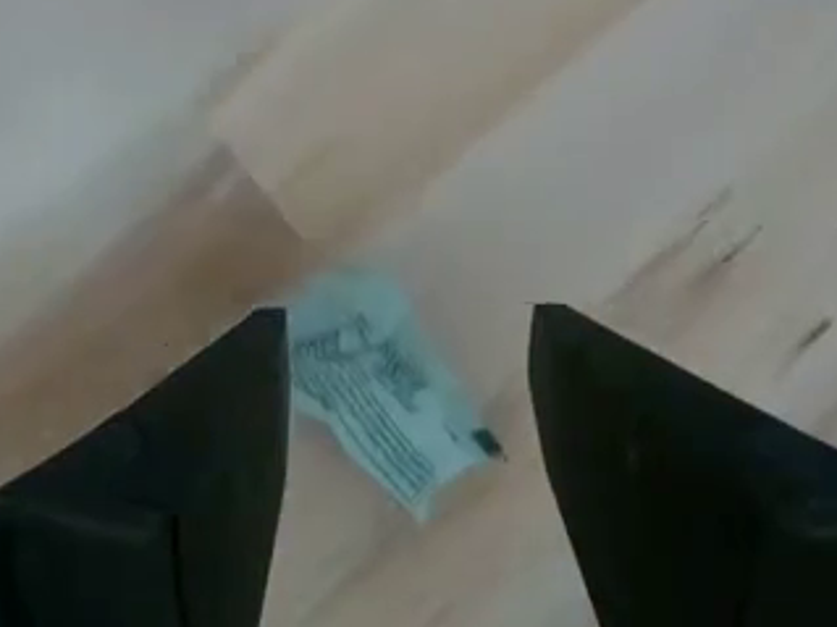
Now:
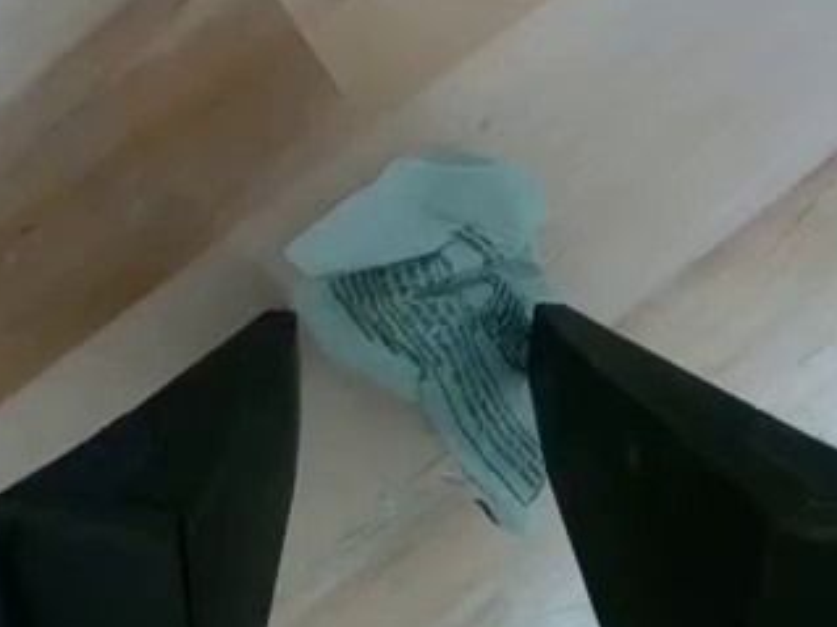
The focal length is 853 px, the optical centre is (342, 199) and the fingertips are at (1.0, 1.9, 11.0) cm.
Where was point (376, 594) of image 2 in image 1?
[355, 603]
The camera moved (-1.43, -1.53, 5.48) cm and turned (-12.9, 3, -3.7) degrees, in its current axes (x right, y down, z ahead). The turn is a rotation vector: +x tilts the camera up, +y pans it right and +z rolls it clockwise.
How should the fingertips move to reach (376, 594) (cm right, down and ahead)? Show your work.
In image 1: (355, 603)
Lens distortion: small
With the camera's turn undone = (355, 603) rotated by (12.9, -3, 3.7) degrees = (293, 386)
Disparity in y = 386 - 594 = -208 px
Pixels from centre = 386 - 199 = 187 px
Depth = (focal length · move down - pixels from centre · move ahead) / disparity = (853 · (-1.53) - 187 · 5.48) / (-208) = (-1305.09 - 1024.76) / (-208) = -2329.85 / (-208) = 11.2 cm
Right of the camera = (x - centre x) · depth / focal length = (376 - 342) · 11.2 / 853 = 0.4 cm
Down from the camera = (y - centre y) · depth / focal length = (594 - 199) · 11.2 / 853 = 5.2 cm
From the fingertips = (right, down, depth) - fingertips = (0.4, 5.2, 11.2) - (1.0, 1.9, 11.0) = (-0.6, 3.3, 0.2) cm
Between the fingers? no
